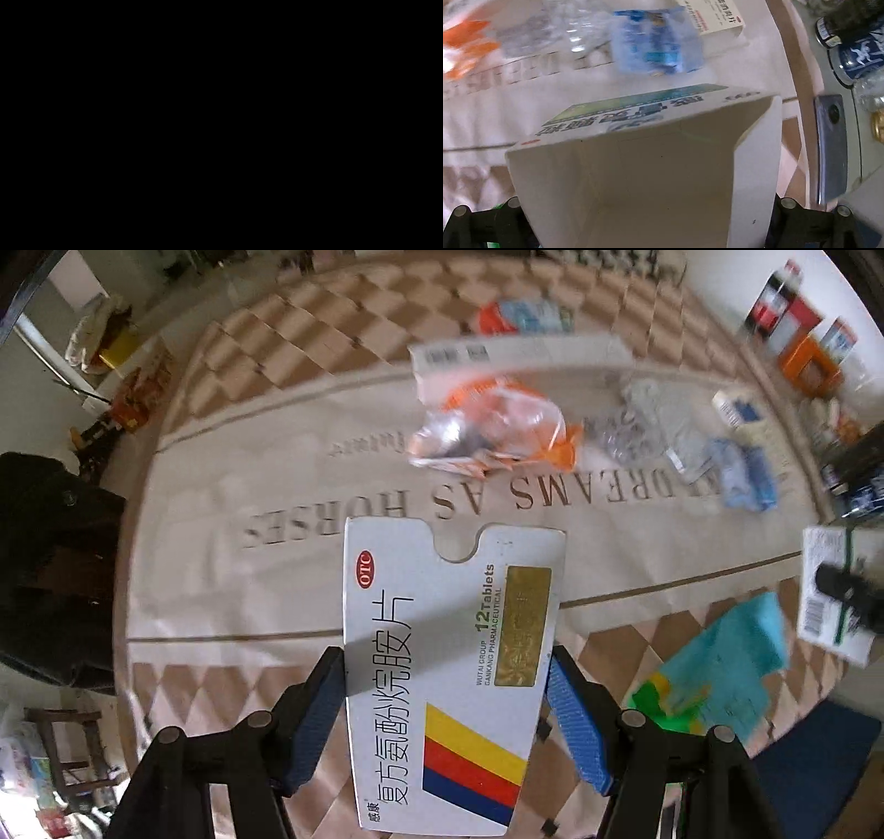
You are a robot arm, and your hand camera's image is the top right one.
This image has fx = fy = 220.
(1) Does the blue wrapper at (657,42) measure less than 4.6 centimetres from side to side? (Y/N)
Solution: N
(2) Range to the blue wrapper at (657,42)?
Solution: 7 inches
